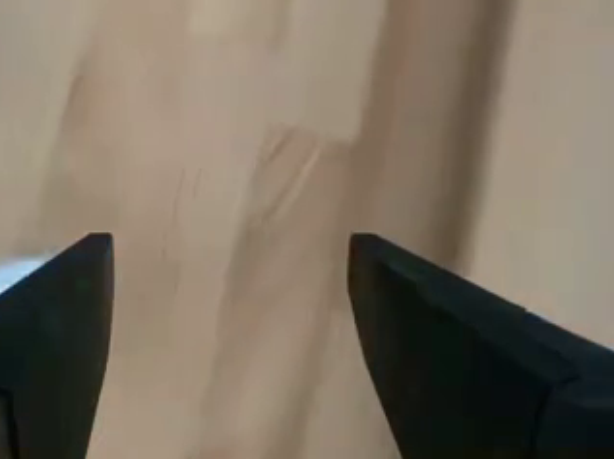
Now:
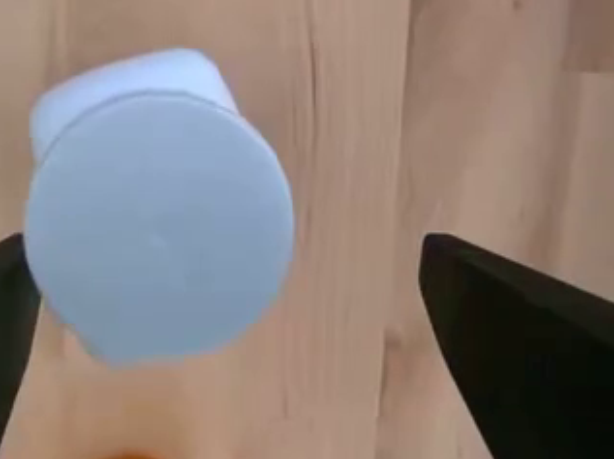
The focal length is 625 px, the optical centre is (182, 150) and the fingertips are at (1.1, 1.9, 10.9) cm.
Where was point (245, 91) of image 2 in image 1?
[129, 272]
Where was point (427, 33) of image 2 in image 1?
[244, 261]
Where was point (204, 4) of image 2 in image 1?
[116, 219]
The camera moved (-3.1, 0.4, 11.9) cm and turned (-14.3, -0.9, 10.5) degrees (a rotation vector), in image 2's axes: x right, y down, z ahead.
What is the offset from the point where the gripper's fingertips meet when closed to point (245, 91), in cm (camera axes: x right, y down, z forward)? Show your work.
In image 1: (129, 272)
Lens distortion: small
Without the rotation = (129, 272) rotated by (14.3, 0.9, -10.5) degrees = (148, 122)
Parallax in x = 148 - 245 = -97 px
Pixels from centre = 148 - 182 = -34 px
Depth = (focal length * move right - pixels from centre * move ahead) / parallax = (625 * (-3.1) - (-34) * 11.9) / (-97) = (-1937.5 - (-404.6)) / (-97) = -1532.9 / (-97) = 15.8 cm
Right of the camera = (x - centre x) * depth / focal length = (245 - 182) * 15.8 / 625 = 1.6 cm
Down from the camera = (y - centre y) * depth / focal length = (91 - 150) * 15.8 / 625 = -1.5 cm
Offset = (right, down, depth) - fingertips = (1.6, -1.5, 15.8) - (1.1, 1.9, 10.9) = (0.5, -3.4, 4.9) cm
Between the fingers? no
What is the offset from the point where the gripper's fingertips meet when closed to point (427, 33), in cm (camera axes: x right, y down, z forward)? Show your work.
In image 1: (244, 261)
Lens distortion: small
Without the rotation = (244, 261) rotated by (14.3, 0.9, -10.5) degrees = (258, 91)
Parallax in x = 258 - 427 = -169 px
Pixels from centre = 258 - 182 = 76 px
Depth = (focal length * move right - pixels from centre * move ahead) / parallax = (625 * (-3.1) - 76 * 11.9) / (-169) = (-1937.5 - 904.4) / (-169) = -2841.9 / (-169) = 16.8 cm
Right of the camera = (x - centre x) * depth / focal length = (427 - 182) * 16.8 / 625 = 6.6 cm
Down from the camera = (y - centre y) * depth / focal length = (33 - 150) * 16.8 / 625 = -3.1 cm
Offset = (right, down, depth) - fingertips = (6.6, -3.1, 16.8) - (1.1, 1.9, 10.9) = (5.5, -5.0, 5.9) cm
Between the fingers? no
